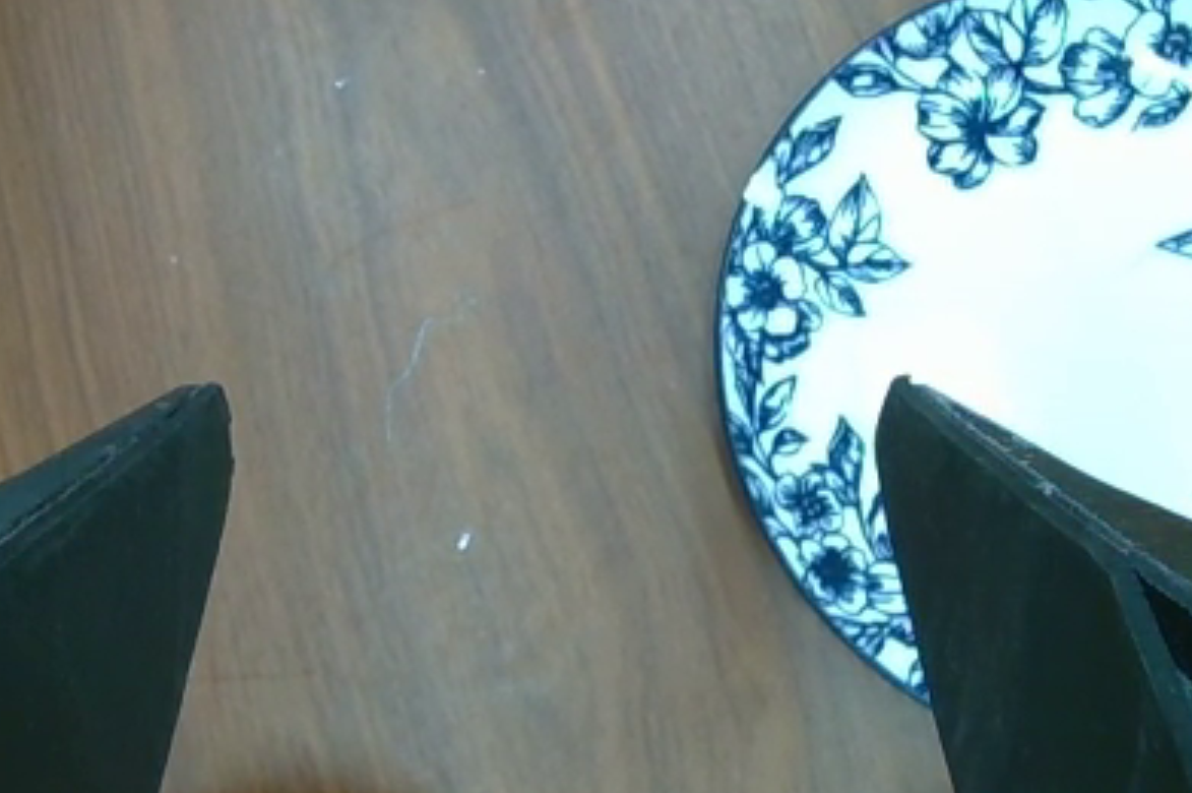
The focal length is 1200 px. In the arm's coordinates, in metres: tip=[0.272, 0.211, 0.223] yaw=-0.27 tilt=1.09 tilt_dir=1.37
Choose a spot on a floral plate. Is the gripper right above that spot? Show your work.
Floral plate: pixel (1135, 208)
Going straight down, the gripper lands at: (652, 475)
Error right in the picture ≈ 0.137 m
Error up in the picture ≈ 0.071 m
Picture right, in the arm's axes = (cos(yaw), sin(yaw)) = (cos(-0.27), sin(-0.27)) = (0.964, -0.267)
Picture up, in the arm's axes = (-sin(yaw), cos(yaw)) = (0.267, 0.964)
Move = error right * picture right + error up * picture up = 0.137 * (0.964, -0.267) + 0.071 * (0.267, 0.964) = (0.151, 0.032) m
New position = tip + move = (0.272, 0.211) + (0.151, 0.032) = (0.423, 0.243) m
Length of the move = sqrt(0.151^2 + 0.032^2) = 0.154 m
Lined up (within 0.02 m)? 0.154 >= 0.02, so no
